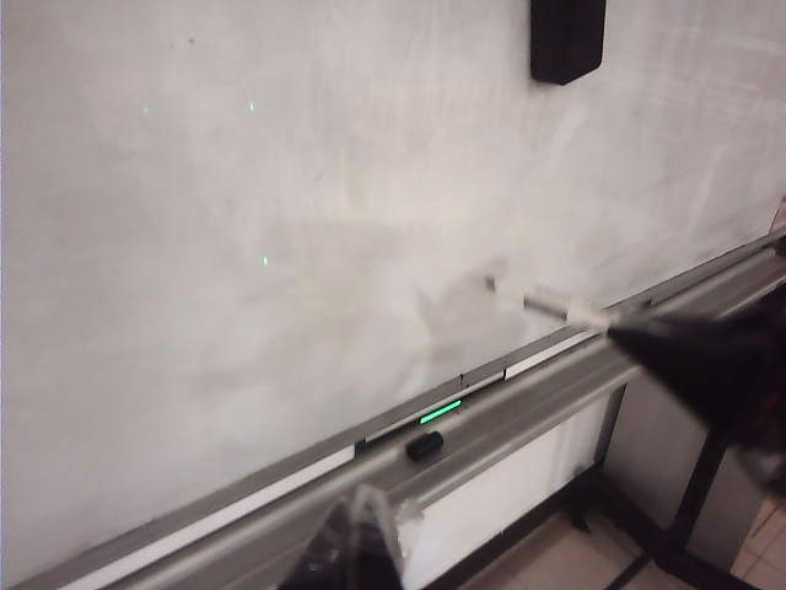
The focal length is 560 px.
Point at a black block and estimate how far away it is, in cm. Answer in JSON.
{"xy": [568, 37], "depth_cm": 38.1}
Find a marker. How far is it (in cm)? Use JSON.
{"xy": [554, 305], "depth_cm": 35.0}
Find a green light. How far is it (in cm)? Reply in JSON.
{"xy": [441, 412], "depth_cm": 52.4}
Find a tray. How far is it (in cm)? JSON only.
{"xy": [542, 396], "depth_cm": 57.0}
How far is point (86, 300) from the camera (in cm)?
27.9
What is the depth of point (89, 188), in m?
0.257
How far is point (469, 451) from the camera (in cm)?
49.9
